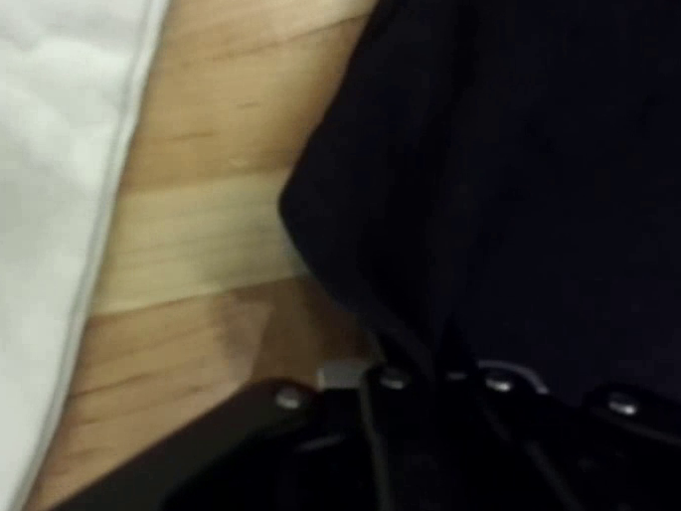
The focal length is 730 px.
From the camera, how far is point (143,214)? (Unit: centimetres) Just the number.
16.2
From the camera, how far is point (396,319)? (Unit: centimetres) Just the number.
15.4
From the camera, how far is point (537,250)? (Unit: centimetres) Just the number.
18.7
